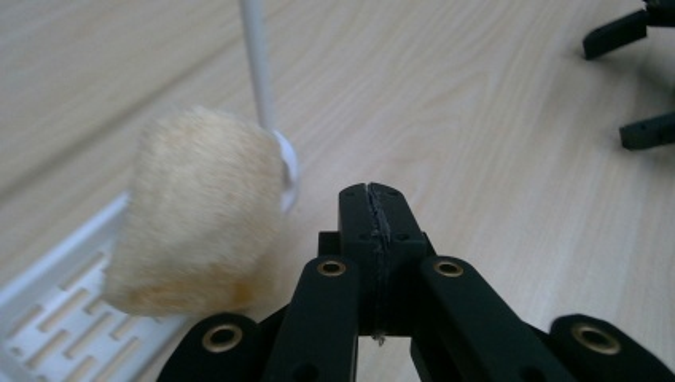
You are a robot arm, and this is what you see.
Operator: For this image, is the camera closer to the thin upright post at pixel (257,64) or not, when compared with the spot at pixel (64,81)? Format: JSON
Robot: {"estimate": true}
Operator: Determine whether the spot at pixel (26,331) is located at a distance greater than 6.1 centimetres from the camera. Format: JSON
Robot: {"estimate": true}
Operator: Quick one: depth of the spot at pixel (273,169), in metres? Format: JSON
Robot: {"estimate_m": 0.145}
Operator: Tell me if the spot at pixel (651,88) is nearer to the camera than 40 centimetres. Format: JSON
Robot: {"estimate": true}
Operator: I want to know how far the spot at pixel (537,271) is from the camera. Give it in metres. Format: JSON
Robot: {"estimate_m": 0.191}
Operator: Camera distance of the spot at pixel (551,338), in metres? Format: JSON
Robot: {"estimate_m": 0.057}
